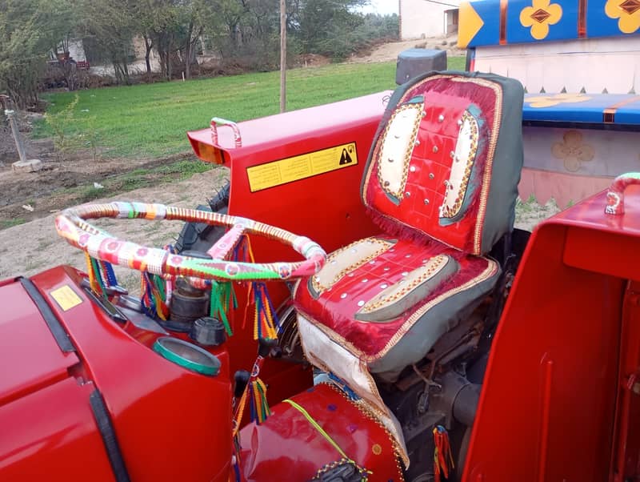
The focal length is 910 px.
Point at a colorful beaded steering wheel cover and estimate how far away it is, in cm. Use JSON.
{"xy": [178, 262], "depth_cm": 133.3}
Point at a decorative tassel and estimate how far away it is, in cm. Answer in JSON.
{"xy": [254, 398], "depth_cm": 159.1}
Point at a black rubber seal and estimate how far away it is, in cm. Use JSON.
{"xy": [48, 315], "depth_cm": 144.2}
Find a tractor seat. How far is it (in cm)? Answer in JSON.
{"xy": [422, 229], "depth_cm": 203.3}
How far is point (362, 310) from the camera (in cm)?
182.6
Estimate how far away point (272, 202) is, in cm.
209.5
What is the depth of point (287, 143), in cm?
210.0
